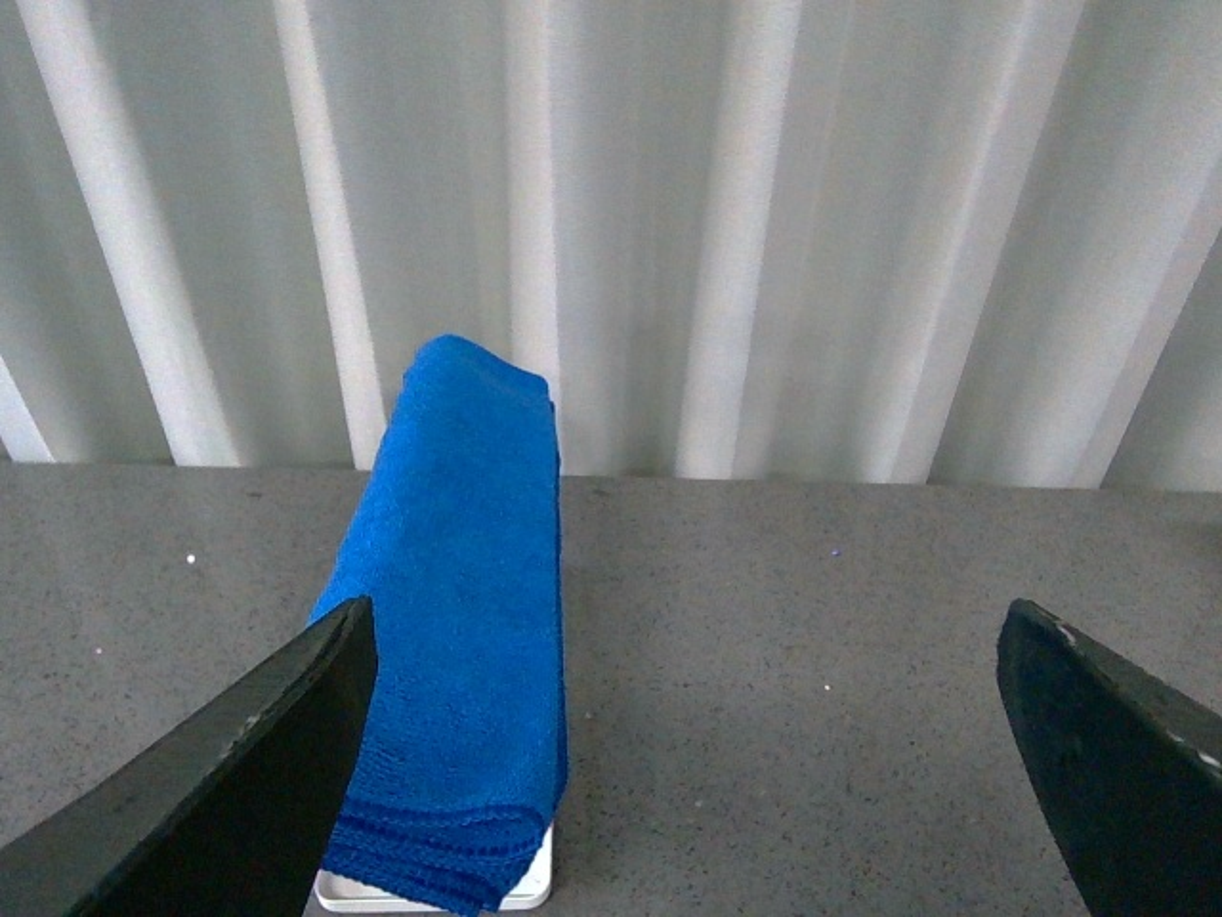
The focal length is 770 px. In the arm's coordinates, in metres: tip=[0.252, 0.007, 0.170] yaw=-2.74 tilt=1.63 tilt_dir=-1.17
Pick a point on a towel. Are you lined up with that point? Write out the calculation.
Towel: at (461, 633)
Where the gripper would land if it went straight down: below the picture
Offset right in the picture ≈ -0.063 m
Offset up in the picture ≈ 0.155 m
Picture right, in the arm's axes = (cos(yaw), sin(yaw)) = (cos(-2.74), sin(-2.74)) = (-0.920, -0.391)
Picture up, in the arm's axes = (-sin(yaw), cos(yaw)) = (0.391, -0.920)
Move = offset right · picture right + offset up · picture up = -0.063 · (-0.920, -0.391) + 0.155 · (0.391, -0.920) = (0.119, -0.118) m
Goal = tip + move = (0.252, 0.007) + (0.119, -0.118) = (0.371, -0.111) m
Distance to move = √(0.119² + (-0.118)²) = 0.168 m
Lined up (within 0.02 m)? 0.168 ≥ 0.02, so no
